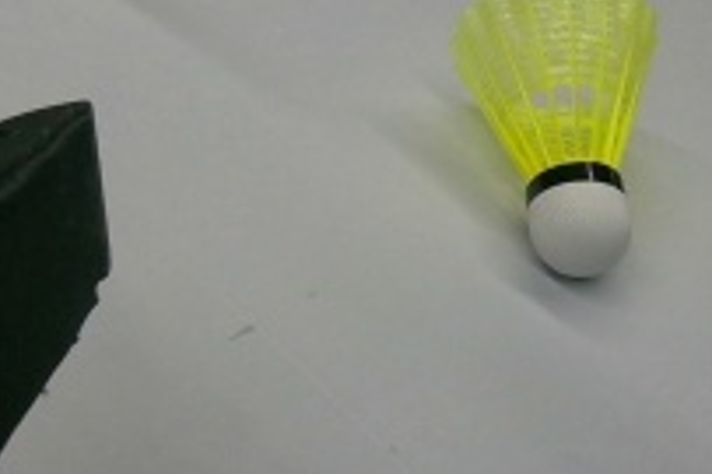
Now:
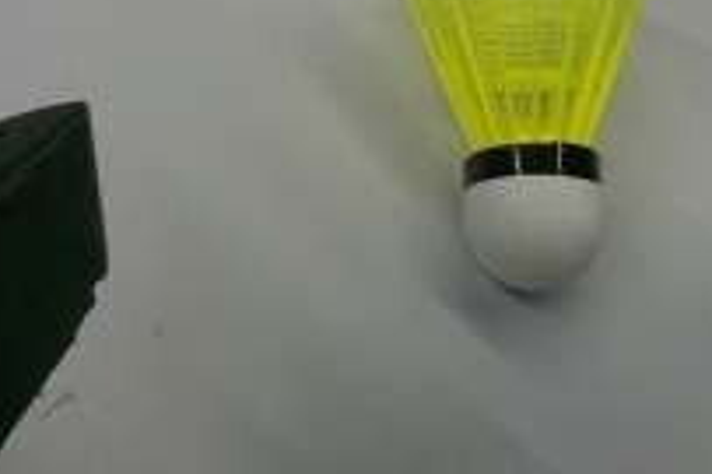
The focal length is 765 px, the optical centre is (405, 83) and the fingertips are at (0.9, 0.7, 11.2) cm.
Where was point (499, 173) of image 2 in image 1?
[553, 183]
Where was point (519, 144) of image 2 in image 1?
[567, 163]
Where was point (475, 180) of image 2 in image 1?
[534, 196]
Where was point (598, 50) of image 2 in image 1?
[617, 107]
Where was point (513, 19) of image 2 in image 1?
[559, 85]
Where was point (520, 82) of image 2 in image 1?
[566, 125]
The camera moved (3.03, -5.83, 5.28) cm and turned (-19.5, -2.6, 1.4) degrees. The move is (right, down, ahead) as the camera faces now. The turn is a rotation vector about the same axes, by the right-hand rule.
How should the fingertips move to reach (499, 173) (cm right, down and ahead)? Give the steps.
Match in image 1: (553, 183)
Lens distortion: small
With the camera's turn undone = (553, 183) rotated by (19.5, 2.6, -1.4) degrees = (591, -85)
Shift in y = -85 - 173 = -258 px
Pixels from centre = -85 - 83 = -168 px
Depth = (focal length * move down - pixels from centre * move ahead) / shift = (765 * (-5.83) - (-168) * 5.28) / (-258) = (-4459.95 - (-887.04)) / (-258) = -3572.91 / (-258) = 13.8 cm
Right of the camera = (x - centre x) * depth / focal length = (499 - 405) * 13.8 / 765 = 1.7 cm
Down from the camera = (y - centre y) * depth / focal length = (173 - 83) * 13.8 / 765 = 1.6 cm
From the fingertips = (right, down, depth) - fingertips = (1.7, 1.6, 13.8) - (0.9, 0.7, 11.2) = (0.8, 0.9, 2.6) cm
Between the fingers? no
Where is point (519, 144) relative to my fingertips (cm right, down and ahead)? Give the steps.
Match in image 1: (567, 163)
Lens distortion: small
With the camera's turn undone = (567, 163) rotated by (19.5, 2.6, -1.4) degrees = (607, -106)
Shift in y = -106 - 144 = -250 px
Pixels from centre = -106 - 83 = -189 px
Depth = (focal length * move down - pixels from centre * move ahead) / shift = (765 * (-5.83) - (-189) * 5.28) / (-250) = (-4459.95 - (-997.92)) / (-250) = -3462.03 / (-250) = 13.8 cm
Right of the camera = (x - centre x) * depth / focal length = (519 - 405) * 13.8 / 765 = 2.1 cm
Down from the camera = (y - centre y) * depth / focal length = (144 - 83) * 13.8 / 765 = 1.1 cm
From the fingertips = (right, down, depth) - fingertips = (2.1, 1.1, 13.8) - (0.9, 0.7, 11.2) = (1.2, 0.4, 2.6) cm
Between the fingers? no
